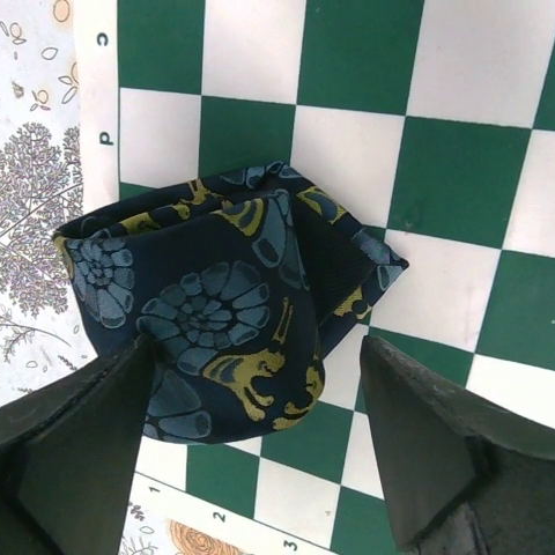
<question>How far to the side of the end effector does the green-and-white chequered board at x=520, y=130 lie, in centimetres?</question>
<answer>Close to 7.9 cm to the right.</answer>
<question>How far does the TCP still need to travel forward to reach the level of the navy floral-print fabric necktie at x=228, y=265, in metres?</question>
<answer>About 0.012 m, forward only.</answer>
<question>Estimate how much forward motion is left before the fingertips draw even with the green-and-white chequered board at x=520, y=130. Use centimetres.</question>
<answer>Around 4.8 cm forward.</answer>
